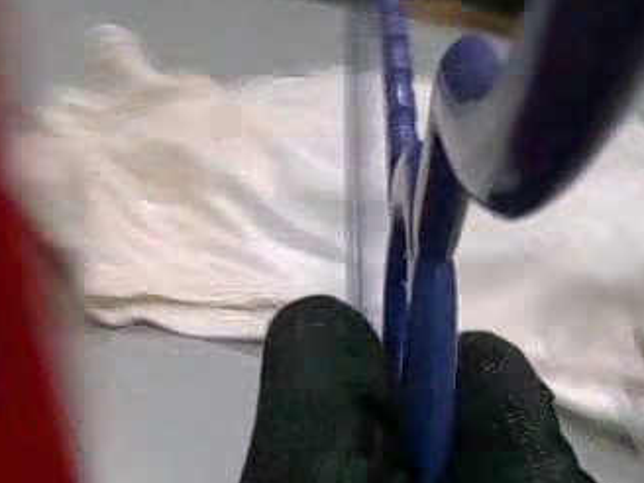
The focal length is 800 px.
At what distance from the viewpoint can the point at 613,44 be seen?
48 mm

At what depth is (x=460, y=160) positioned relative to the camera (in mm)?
62

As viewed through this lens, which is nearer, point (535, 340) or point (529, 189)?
point (529, 189)

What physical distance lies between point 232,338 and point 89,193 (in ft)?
0.401

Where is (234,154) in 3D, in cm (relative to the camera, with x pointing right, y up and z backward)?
(-4.8, 4.8, -44.4)

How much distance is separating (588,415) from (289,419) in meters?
0.300

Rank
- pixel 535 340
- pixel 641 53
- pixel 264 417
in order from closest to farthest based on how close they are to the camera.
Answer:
pixel 641 53 → pixel 264 417 → pixel 535 340

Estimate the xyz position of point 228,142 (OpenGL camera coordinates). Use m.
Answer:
(-0.052, 0.056, -0.453)

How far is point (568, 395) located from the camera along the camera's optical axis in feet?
1.107

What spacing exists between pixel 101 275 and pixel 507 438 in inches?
12.47

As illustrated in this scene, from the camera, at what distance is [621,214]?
42.0cm

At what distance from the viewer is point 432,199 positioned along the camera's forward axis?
0.070m

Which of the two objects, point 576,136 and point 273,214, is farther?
point 273,214

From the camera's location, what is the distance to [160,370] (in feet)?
1.069

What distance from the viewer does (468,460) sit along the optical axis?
6.7 centimetres

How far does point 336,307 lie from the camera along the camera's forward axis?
0.087 meters

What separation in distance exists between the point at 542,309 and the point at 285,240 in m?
0.128

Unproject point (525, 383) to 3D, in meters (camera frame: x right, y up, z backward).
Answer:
(0.020, -0.014, -0.077)

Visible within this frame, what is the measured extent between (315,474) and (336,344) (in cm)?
1.9

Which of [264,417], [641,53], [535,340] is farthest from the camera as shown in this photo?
[535,340]

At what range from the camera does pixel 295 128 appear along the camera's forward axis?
46.1 cm
